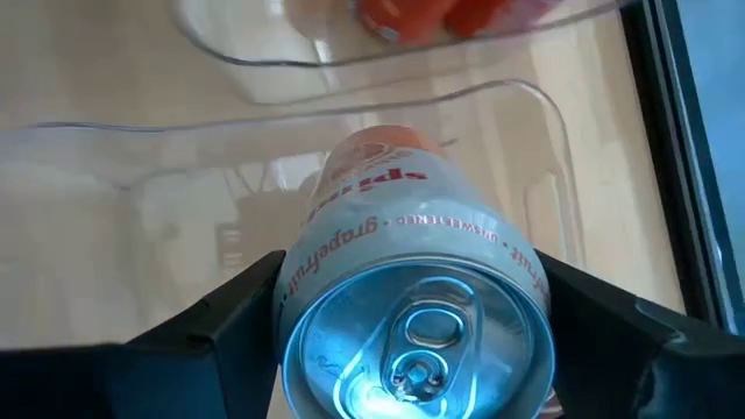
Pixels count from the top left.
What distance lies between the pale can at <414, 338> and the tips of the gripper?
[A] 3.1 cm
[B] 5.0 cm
A
